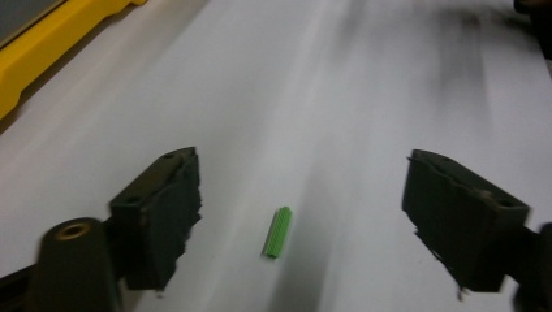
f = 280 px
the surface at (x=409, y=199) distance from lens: 9.2 cm.
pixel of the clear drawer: Not in view.
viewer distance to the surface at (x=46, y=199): 13.2 cm.
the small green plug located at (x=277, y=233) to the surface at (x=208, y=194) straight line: 4.0 cm.
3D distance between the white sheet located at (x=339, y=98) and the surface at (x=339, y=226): 9.0 cm.
